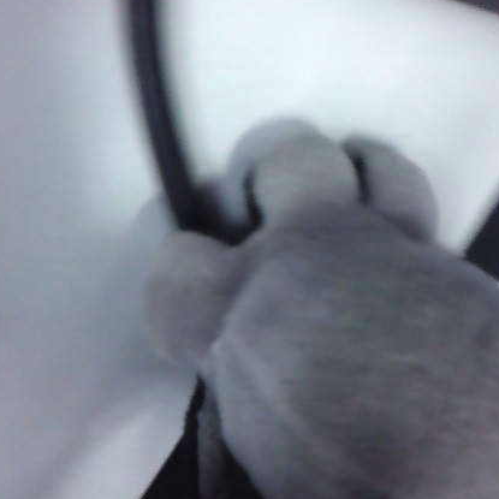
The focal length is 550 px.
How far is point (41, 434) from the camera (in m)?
0.113
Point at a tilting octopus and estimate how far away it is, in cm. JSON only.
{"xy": [375, 356], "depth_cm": 7.1}
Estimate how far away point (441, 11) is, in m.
0.115
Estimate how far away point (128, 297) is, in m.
0.112
